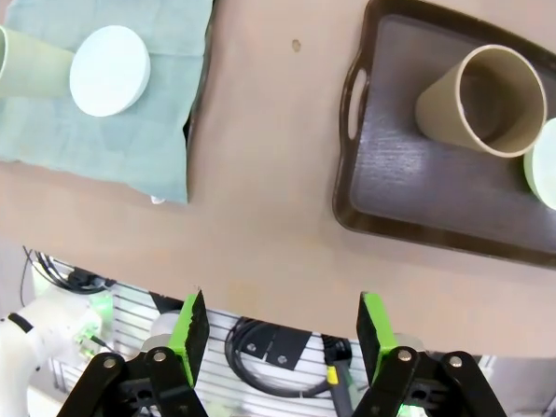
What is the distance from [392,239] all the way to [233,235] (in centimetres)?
20.0

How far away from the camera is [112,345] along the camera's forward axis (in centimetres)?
64.6

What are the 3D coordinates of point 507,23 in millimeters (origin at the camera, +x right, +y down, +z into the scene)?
(306, -247, 329)

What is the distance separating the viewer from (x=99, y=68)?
344 millimetres

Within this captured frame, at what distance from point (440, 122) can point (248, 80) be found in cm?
22.6

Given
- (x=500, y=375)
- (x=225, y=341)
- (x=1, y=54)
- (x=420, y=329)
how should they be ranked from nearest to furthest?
(x=1, y=54) → (x=420, y=329) → (x=225, y=341) → (x=500, y=375)

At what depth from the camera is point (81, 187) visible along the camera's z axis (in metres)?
0.439

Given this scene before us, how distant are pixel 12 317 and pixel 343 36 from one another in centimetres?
70.4

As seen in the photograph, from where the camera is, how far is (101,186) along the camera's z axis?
43.4cm

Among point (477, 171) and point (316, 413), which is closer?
point (477, 171)

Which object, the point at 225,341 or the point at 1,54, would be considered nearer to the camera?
the point at 1,54

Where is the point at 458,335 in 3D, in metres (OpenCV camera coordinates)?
(0.263, 0.184, 0.420)

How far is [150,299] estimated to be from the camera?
62.2cm

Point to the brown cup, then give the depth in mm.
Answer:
(482, 99), 354 mm

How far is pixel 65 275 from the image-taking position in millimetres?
606

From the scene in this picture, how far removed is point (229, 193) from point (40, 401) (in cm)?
88.4

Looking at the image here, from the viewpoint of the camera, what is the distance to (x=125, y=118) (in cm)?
40.4

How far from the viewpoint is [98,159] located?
1.326 ft

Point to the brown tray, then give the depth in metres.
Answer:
(412, 185), 0.386 metres
